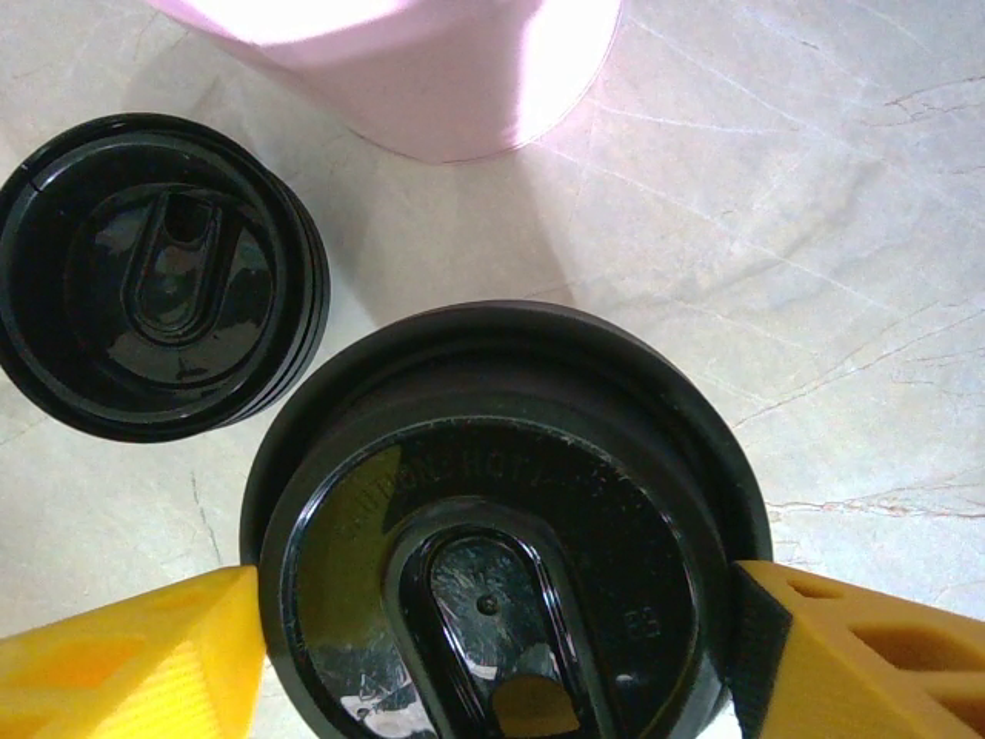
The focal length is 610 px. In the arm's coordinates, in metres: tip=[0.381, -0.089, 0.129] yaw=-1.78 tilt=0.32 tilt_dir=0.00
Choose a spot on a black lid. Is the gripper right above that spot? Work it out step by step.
Black lid: at (493, 539)
Going straight down, the gripper lands at: (495, 599)
Gap right in the picture ≈ 0.001 m
Gap up in the picture ≈ 0.011 m
Picture right, in the arm's axes = (cos(yaw), sin(yaw)) = (cos(-1.78), sin(-1.78)) = (-0.208, -0.978)
Picture up, in the arm's axes = (-sin(yaw), cos(yaw)) = (0.978, -0.208)
Move = gap right × picture right + gap up × picture up = 0.001 × (-0.208, -0.978) + 0.011 × (0.978, -0.208) = (0.011, -0.003) m
New position = tip + move = (0.381, -0.089) + (0.011, -0.003) = (0.392, -0.092) m
Distance to move = √(0.011² + (-0.003)²) = 0.011 m
Lined up (within 0.02 m)? 0.011 < 0.02, so yes
